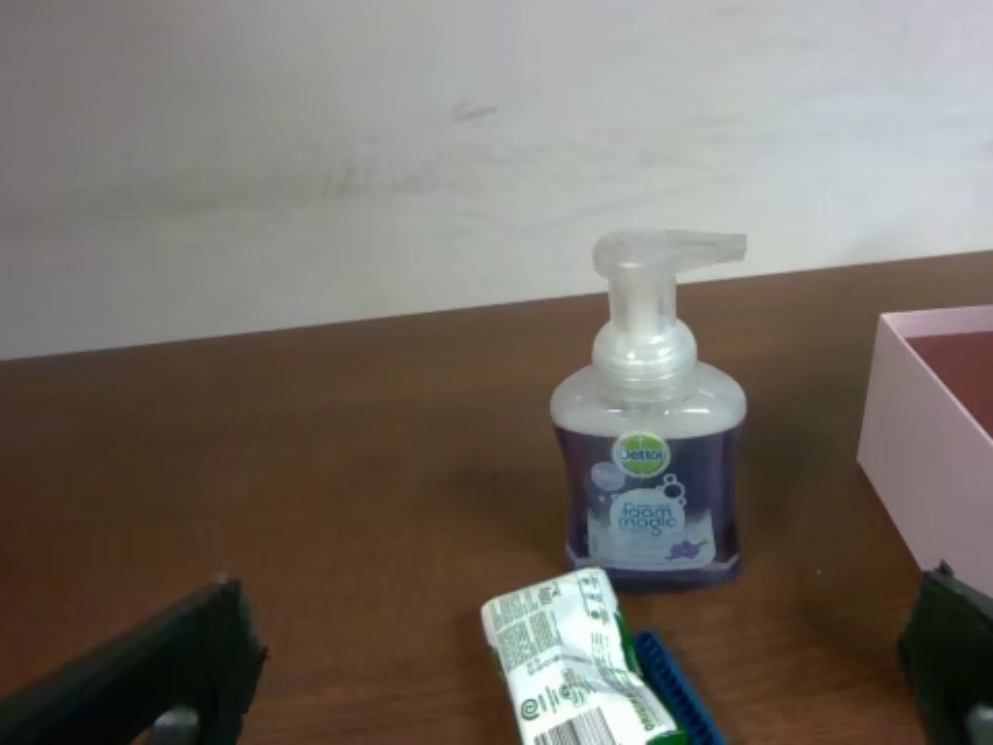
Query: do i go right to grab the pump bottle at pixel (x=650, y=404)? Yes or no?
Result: Yes
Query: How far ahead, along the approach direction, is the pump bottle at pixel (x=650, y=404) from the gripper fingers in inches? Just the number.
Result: 6.3
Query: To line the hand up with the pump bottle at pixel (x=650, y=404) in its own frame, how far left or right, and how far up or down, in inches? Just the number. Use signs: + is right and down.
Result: (1.0, 2.2)
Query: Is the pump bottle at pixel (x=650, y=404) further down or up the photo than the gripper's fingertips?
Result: Up
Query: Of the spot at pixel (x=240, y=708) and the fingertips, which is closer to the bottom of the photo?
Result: The spot at pixel (x=240, y=708)
